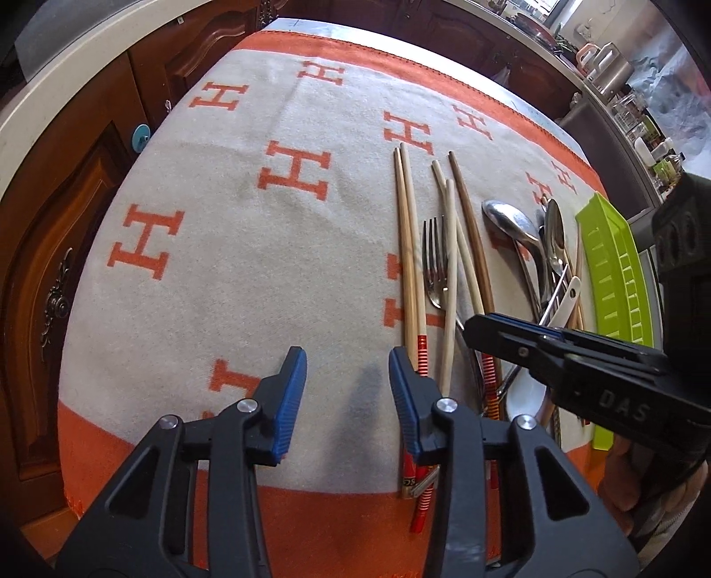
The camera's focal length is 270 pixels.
Input: camera to pixel <396, 276> distance pls
In meters, please.
Output: roughly 0.16 m
Input: In the actual world, pixel <396, 276> is how far from pixel <419, 411>, in meters?
Output: roughly 0.09 m
Input: Let me check the distance from pixel <231, 100> to pixel <274, 493>. In meters, please.
Output: roughly 0.28 m
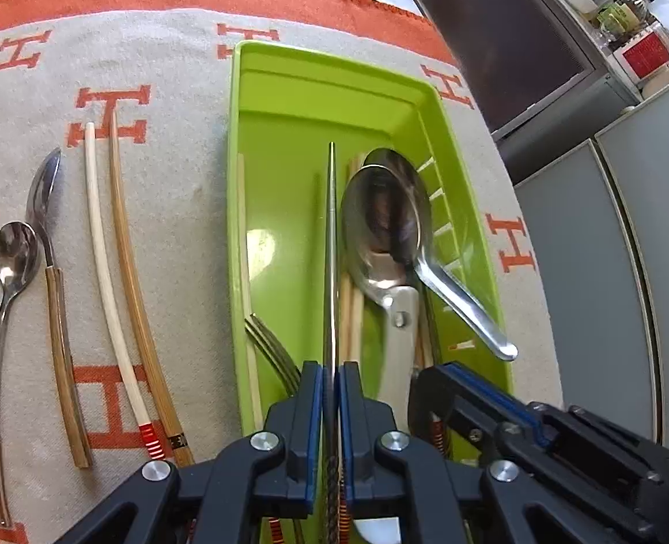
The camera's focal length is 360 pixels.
Input: camera to pixel <184, 79> distance pls
In meters, please.
Output: roughly 0.18 m
Input: In the actual world, pixel <184, 79> is how far from pixel <124, 165>, in meters?
Output: roughly 0.07 m
Input: Let me check the distance from pixel <543, 32> to pixel <271, 479>. In meters, please.
Output: roughly 0.78 m
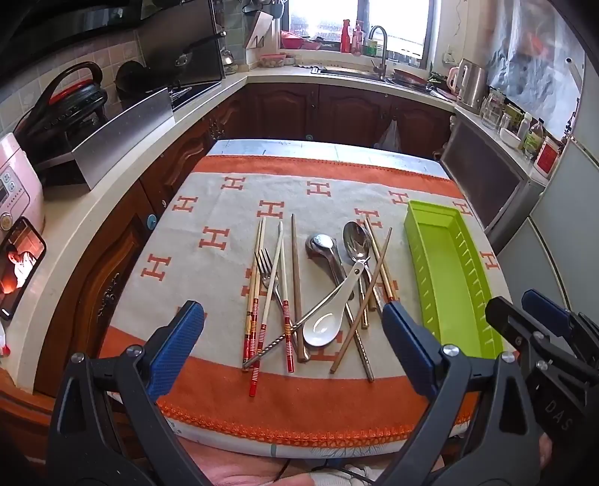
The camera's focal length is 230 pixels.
Input: camera to pixel <216, 284> distance pls
In meters, please.
Output: roughly 0.31 m
Input: In the actual world, pixel <216, 284> is how far from pixel <215, 375>, in meters?
Output: roughly 0.13 m
Input: Let me check the distance from pixel <236, 280> to pixel <369, 401>. In meters, please.
Output: roughly 0.24 m
